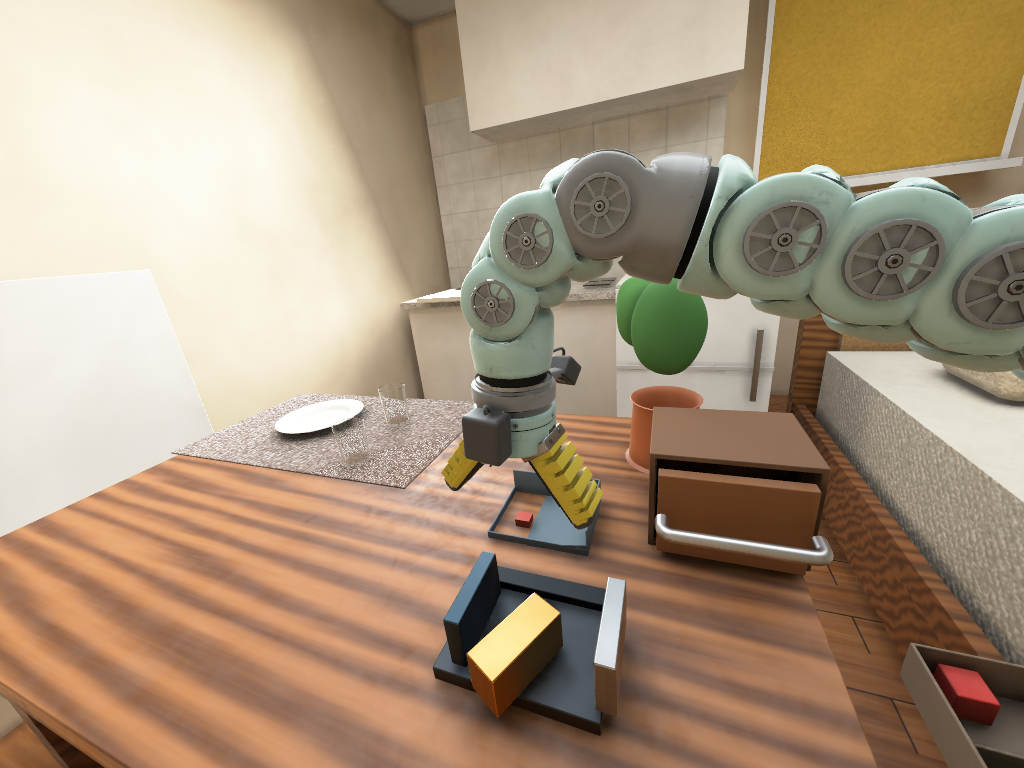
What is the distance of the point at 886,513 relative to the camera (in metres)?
1.180

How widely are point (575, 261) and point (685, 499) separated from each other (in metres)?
0.396

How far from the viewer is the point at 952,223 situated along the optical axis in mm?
175

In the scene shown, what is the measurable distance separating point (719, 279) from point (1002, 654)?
4.216 feet

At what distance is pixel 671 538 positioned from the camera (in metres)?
0.460

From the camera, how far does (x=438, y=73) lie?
278.8cm

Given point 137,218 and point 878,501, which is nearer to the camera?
point 878,501

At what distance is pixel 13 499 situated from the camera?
0.997 meters

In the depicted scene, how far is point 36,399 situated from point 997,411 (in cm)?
268.1

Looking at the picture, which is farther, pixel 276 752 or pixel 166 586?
pixel 166 586

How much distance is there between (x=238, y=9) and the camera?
165.8cm

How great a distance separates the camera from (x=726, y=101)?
221.2cm

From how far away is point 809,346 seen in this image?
1.827 m

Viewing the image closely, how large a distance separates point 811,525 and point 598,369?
1.890 metres

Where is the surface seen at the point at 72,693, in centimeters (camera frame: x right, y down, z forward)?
(-50.9, 35.9, 45.0)

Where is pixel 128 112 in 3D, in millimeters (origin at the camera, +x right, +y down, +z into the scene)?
(-1315, -931, 1332)

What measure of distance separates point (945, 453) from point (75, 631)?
5.926ft

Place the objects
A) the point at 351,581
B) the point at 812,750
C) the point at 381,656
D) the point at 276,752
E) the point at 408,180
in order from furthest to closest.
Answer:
the point at 408,180
the point at 351,581
the point at 381,656
the point at 276,752
the point at 812,750

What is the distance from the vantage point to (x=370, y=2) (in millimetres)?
2378

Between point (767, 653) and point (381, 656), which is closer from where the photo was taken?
point (767, 653)

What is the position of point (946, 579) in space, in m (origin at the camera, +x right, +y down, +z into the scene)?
(1.118, 0.503, 1.000)

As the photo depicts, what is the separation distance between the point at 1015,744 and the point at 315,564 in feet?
2.559

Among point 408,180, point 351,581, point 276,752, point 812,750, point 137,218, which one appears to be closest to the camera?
point 812,750
